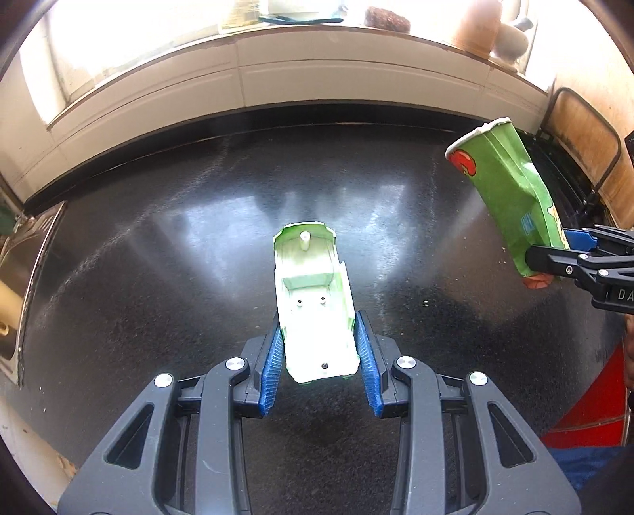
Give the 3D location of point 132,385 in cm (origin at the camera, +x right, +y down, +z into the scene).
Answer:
(-17.5, 12.0, 15.6)

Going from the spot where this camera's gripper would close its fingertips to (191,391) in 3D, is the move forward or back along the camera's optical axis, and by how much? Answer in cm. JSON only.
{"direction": "back", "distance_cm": 6.4}

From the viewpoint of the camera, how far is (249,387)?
0.070 meters

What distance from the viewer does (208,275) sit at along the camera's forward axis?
0.219 meters

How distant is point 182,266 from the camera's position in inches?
8.79

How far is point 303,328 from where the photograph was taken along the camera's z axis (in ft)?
0.357

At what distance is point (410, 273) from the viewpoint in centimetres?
22.2

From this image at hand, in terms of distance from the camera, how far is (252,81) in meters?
0.297

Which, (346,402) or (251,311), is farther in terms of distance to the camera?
(251,311)

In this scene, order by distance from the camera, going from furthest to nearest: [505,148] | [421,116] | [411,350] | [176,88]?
1. [421,116]
2. [176,88]
3. [411,350]
4. [505,148]

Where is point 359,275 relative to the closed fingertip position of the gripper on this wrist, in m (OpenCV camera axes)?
(0.038, -0.018, 0.091)

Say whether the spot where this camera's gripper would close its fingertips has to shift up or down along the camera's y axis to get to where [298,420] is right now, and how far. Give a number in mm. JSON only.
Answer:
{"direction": "down", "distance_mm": 89}

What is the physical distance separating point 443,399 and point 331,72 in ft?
1.347

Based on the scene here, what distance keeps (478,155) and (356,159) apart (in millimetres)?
213

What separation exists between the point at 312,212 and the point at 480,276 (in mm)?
196

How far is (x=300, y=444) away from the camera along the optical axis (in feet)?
0.475

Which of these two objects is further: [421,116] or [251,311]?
[421,116]

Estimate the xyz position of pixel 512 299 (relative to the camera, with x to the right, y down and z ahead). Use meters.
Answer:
(0.217, 0.047, 0.205)

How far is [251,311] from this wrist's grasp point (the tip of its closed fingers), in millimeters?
92

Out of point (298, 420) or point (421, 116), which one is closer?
point (298, 420)

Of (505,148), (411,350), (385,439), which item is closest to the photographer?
(505,148)

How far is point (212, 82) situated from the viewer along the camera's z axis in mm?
282

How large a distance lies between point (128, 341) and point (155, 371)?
0.047 metres

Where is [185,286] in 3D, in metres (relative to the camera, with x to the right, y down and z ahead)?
(-0.129, 0.028, 0.212)

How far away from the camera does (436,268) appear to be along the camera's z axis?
22.5 centimetres

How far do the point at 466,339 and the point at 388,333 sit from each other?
8.0cm

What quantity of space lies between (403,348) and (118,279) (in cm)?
30.9
